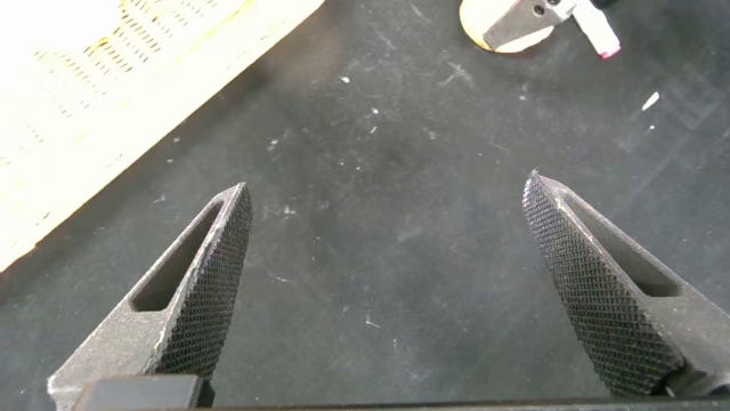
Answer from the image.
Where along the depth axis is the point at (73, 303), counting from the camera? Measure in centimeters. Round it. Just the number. 27
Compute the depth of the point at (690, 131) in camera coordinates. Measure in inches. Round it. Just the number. 12
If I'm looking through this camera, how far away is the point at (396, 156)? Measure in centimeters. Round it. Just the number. 30
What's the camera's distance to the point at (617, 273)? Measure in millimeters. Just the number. 79
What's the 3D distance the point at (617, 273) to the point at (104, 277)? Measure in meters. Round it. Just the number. 0.31
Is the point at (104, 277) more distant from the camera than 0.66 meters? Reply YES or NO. NO
